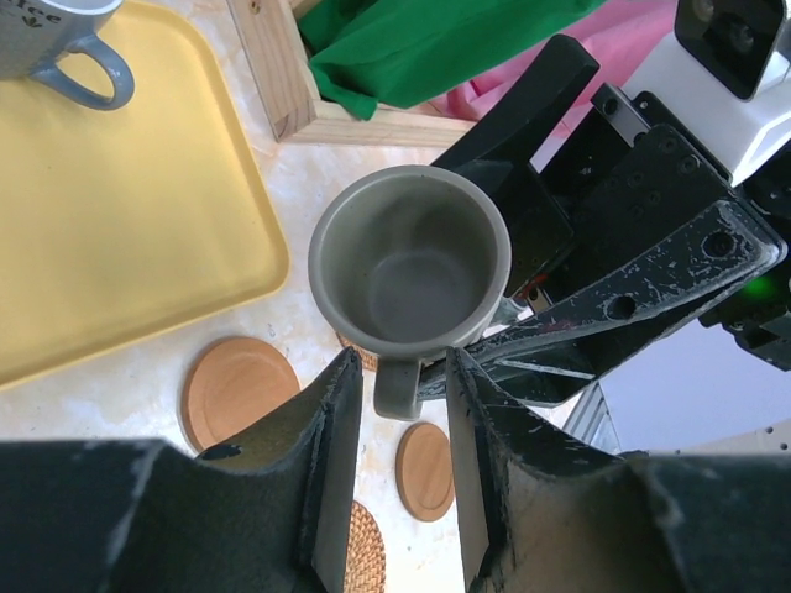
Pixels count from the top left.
1. If your eyes travel down the frame, which of the blue handle or the grey cup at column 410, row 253 is the final one they meet?
The grey cup.
2. Turn this picture upside down. Is the blue handle then on the left or right of the grey cup?
Right.
3. Which way should the yellow tray at column 141, row 229 slide to get closer to the centre of the photo, right or left?
Right.
4. Scanning the camera image from right to left, does the blue handle show up earlier than the gripper?
No.
5. Viewed upside down, would the blue handle look lower in the photo than the grey cup?
Yes.
